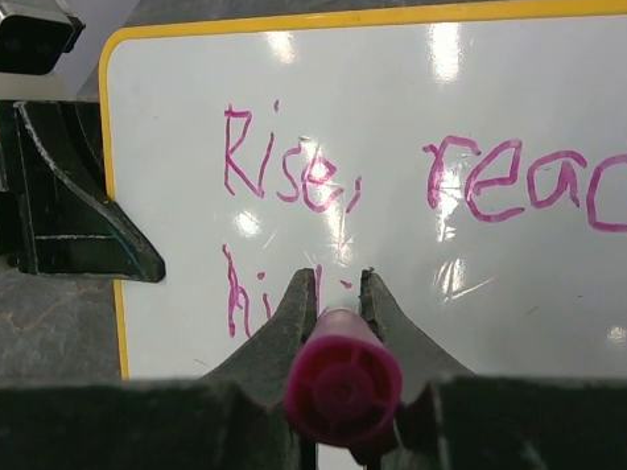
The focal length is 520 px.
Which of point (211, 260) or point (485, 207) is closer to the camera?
point (485, 207)

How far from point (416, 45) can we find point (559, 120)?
2.22 inches

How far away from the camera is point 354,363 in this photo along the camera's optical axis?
0.067m

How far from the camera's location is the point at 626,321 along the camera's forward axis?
0.152 meters

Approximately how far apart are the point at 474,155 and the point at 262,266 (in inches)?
4.53

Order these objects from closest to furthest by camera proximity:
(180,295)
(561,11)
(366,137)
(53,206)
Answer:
(561,11) < (366,137) < (180,295) < (53,206)

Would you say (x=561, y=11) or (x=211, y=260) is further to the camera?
(x=211, y=260)

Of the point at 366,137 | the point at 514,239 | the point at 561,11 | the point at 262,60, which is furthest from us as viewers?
the point at 262,60

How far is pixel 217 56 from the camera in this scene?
236 millimetres

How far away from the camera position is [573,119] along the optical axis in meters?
0.152

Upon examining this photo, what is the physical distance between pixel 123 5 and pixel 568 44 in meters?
0.742

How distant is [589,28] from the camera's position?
145 millimetres

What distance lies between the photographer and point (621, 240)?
0.150m

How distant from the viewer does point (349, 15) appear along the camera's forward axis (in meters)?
0.193

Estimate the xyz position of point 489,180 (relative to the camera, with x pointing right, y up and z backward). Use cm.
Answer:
(6.0, 1.9, -17.2)

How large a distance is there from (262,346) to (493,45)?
0.416 ft

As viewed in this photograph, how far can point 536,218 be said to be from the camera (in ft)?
0.540

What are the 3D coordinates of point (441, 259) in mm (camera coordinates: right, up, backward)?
(47, -9, -188)

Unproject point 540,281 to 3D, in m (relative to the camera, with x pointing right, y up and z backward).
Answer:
(0.076, -0.016, -0.167)

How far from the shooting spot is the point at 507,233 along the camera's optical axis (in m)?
0.171

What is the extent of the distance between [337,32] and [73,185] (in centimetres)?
17.8

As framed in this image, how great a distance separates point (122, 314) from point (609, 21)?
292 millimetres
